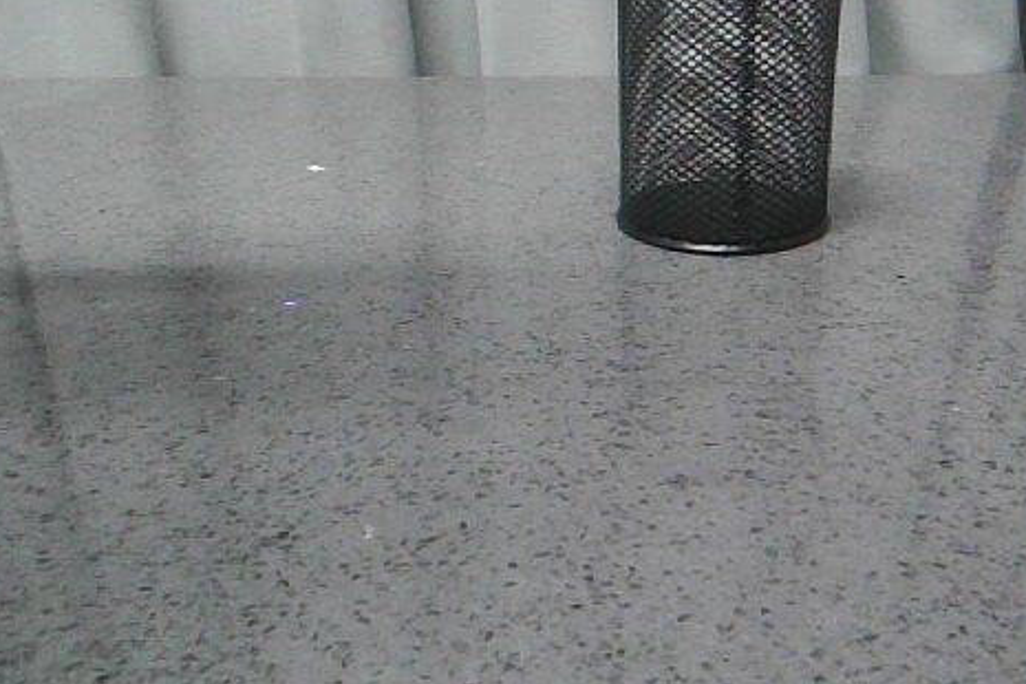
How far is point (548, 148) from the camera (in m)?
0.691
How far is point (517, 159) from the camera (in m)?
0.691
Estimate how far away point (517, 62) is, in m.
0.669
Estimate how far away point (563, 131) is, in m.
0.687
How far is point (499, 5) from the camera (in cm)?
65.5
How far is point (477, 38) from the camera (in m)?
0.696
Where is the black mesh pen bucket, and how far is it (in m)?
(738, 162), 0.371 m
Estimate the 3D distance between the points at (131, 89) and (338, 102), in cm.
12.8
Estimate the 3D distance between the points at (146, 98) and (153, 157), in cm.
3.8
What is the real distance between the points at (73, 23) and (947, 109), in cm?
55.2
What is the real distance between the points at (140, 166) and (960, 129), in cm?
53.5
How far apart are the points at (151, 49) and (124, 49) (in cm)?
1.6
